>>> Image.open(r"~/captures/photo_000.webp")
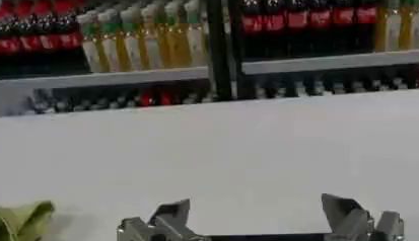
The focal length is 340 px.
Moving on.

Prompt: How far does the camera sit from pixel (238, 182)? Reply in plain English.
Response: The picture puts pixel (238, 182) at a depth of 403 millimetres.

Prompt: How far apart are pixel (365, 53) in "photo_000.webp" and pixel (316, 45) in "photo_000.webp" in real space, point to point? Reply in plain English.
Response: The distance separating pixel (365, 53) in "photo_000.webp" and pixel (316, 45) in "photo_000.webp" is roughly 156 millimetres.

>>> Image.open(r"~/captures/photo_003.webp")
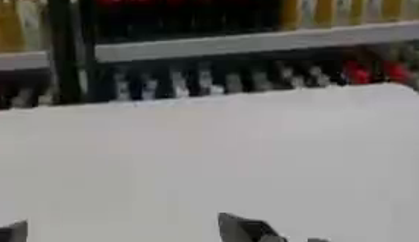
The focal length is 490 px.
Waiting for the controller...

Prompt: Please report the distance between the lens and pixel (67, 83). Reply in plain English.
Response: From the viewpoint of this photo, pixel (67, 83) is 1020 millimetres away.

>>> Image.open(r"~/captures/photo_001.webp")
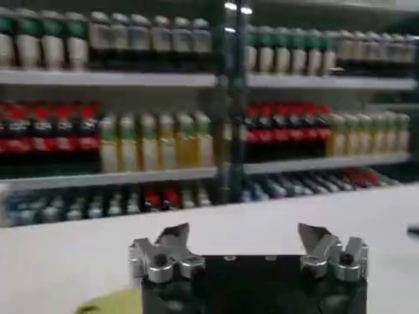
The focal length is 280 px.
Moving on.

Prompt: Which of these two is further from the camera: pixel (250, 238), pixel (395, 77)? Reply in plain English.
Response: Of pixel (250, 238) and pixel (395, 77), the one farther from the camera is pixel (395, 77).

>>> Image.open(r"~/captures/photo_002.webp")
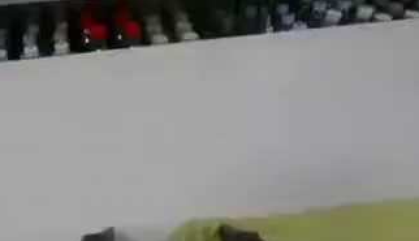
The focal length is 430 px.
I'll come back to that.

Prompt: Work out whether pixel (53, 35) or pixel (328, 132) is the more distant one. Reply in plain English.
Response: Between pixel (53, 35) and pixel (328, 132), the one lying at greater depth is pixel (53, 35).

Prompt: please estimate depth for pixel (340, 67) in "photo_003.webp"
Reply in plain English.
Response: In camera coordinates, pixel (340, 67) in "photo_003.webp" has a depth of 1321 millimetres.

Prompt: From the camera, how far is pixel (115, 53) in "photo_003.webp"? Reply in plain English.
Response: The camera sees pixel (115, 53) in "photo_003.webp" at a depth of 1089 millimetres.

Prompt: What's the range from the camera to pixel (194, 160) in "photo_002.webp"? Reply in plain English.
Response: The camera is separated from pixel (194, 160) in "photo_002.webp" by 289 millimetres.

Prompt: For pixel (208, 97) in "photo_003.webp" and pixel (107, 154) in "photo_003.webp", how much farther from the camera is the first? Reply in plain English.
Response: Pixel (208, 97) in "photo_003.webp" is farther from the camera than pixel (107, 154) in "photo_003.webp" by 136 millimetres.

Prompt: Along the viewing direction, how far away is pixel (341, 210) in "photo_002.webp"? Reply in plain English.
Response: Pixel (341, 210) in "photo_002.webp" lies at roughly 261 millimetres from the camera.

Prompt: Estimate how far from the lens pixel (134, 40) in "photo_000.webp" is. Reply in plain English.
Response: Measured from the camera, pixel (134, 40) in "photo_000.webp" is 1164 millimetres away.

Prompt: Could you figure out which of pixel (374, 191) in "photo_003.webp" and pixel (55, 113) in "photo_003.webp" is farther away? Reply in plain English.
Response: Seen from the camera, of pixel (374, 191) in "photo_003.webp" and pixel (55, 113) in "photo_003.webp" the further one is pixel (55, 113) in "photo_003.webp".

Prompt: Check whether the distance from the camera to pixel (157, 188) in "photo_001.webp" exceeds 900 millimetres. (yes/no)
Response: yes

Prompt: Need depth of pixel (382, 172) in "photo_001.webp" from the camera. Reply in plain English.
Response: The distance from the camera to pixel (382, 172) in "photo_001.webp" is 1489 millimetres.

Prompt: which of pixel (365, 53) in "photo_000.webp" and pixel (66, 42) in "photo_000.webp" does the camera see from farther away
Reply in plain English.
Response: As for pixel (365, 53) in "photo_000.webp" and pixel (66, 42) in "photo_000.webp", the farther away is pixel (66, 42) in "photo_000.webp".

